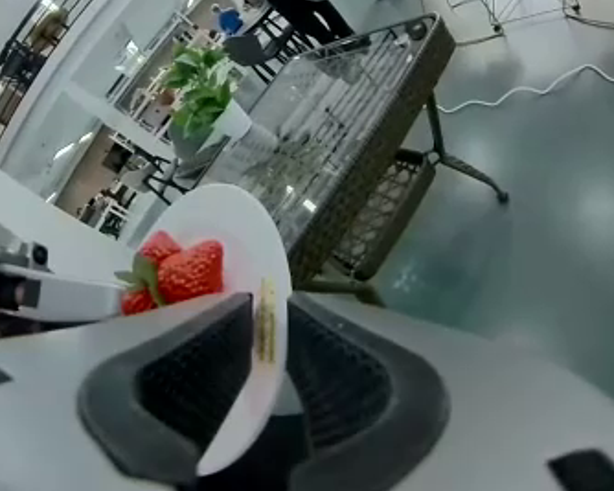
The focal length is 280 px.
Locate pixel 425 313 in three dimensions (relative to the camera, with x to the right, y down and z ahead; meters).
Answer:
(0.364, 0.220, 0.871)

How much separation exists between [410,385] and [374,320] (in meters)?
0.03

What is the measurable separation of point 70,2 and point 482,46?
5467 mm

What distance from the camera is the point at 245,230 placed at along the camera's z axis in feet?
0.42

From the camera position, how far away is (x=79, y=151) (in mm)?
3619

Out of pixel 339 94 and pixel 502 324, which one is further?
pixel 502 324

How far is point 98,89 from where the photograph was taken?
3.23 m

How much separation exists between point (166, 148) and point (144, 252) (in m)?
4.30

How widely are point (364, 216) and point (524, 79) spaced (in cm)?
89.3

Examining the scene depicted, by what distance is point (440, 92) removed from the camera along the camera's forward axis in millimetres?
1119

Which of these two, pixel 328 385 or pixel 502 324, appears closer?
pixel 328 385

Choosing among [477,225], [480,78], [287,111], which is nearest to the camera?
[287,111]

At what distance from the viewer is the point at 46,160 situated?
3383 millimetres

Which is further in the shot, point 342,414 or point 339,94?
point 339,94

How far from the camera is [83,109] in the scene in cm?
326.7

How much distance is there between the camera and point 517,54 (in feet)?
2.85

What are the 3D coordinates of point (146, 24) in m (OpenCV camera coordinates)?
(-2.567, -3.386, 3.016)

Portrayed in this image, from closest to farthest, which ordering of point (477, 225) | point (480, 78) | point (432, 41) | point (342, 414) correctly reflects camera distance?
1. point (342, 414)
2. point (432, 41)
3. point (477, 225)
4. point (480, 78)

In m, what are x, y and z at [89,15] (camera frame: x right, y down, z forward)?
(-3.276, -3.229, 2.418)

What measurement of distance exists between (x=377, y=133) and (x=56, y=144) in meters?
5.37

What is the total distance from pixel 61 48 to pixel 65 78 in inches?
18.84

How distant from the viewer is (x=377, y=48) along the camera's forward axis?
0.46m

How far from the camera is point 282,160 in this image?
1.789 feet
